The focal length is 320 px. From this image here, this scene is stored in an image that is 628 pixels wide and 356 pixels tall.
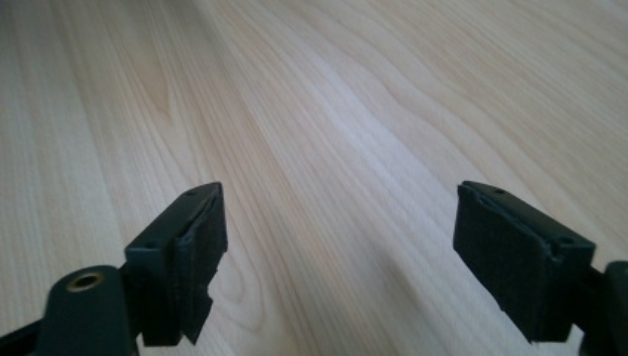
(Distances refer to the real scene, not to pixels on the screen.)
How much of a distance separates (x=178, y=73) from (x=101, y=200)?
8.0 cm

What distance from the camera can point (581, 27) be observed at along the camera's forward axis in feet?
0.608

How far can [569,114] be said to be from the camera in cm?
15.9

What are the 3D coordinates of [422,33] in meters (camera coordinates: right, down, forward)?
(0.064, -0.084, 0.188)

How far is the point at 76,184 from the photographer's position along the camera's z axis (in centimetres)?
15.2

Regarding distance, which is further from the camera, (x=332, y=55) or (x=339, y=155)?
(x=332, y=55)

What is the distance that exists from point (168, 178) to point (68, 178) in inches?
1.94

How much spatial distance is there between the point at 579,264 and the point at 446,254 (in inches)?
2.78

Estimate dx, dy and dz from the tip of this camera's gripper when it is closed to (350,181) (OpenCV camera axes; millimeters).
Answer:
(8, -5, 34)

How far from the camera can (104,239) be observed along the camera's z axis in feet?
0.457

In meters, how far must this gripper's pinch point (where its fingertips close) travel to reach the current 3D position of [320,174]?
0.038

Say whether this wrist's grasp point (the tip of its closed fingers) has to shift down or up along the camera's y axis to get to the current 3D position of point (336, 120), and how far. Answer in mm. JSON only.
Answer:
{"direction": "up", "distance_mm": 35}

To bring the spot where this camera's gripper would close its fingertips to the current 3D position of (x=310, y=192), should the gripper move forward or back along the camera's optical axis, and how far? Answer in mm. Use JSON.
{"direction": "forward", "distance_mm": 33}

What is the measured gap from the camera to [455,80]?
171 millimetres

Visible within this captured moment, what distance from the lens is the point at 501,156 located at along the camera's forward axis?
14.9 cm

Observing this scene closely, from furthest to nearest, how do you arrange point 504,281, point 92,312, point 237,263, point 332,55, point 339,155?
point 332,55
point 339,155
point 237,263
point 504,281
point 92,312

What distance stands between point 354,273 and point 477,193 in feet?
0.202

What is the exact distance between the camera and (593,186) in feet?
0.464

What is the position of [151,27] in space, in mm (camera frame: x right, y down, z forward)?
(-101, -93, 199)

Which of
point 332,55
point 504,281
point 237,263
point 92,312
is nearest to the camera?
point 92,312

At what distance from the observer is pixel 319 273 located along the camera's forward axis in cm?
12.9

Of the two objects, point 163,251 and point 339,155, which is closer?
point 163,251

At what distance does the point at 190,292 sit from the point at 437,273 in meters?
0.097

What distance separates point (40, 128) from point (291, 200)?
14.0 cm

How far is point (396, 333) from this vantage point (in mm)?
119

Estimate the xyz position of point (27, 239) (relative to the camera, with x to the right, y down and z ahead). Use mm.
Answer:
(-126, 27, 141)

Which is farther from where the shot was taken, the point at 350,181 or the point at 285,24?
the point at 285,24
